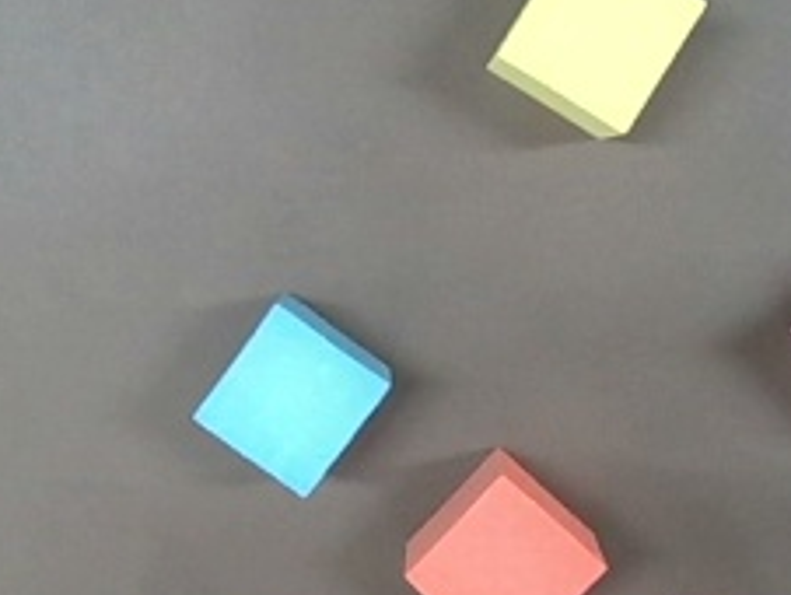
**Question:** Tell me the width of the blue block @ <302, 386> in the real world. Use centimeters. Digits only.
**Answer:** 5.8

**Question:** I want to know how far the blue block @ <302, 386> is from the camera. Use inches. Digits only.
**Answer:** 22.3

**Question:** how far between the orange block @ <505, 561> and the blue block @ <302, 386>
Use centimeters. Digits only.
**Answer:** 11.3

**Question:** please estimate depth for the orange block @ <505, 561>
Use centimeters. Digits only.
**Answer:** 57.1

